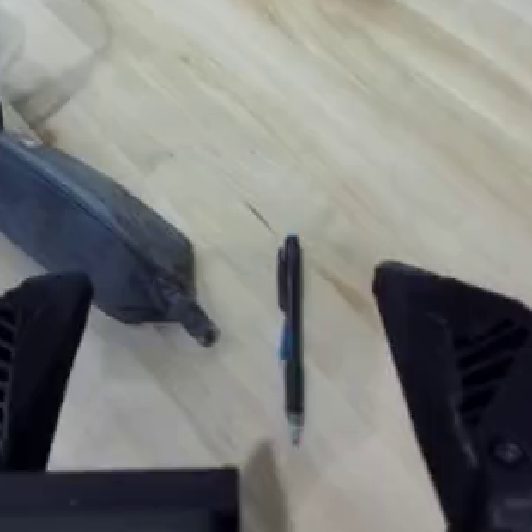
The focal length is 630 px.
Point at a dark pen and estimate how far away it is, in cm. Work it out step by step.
Pixel: (292, 249)
Opposite edges: (288, 235), (292, 441)
Size in pixels = sqrt((292 - 288)**2 + (441 - 235)**2) = 206 px
Actual size ~ 14.4 cm
Depth = focal length * actual size / size in pixels = 630 * 14.4 / 206 = 44.0 cm
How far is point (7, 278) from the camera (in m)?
0.497
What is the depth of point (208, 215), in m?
0.493
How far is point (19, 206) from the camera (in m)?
0.451
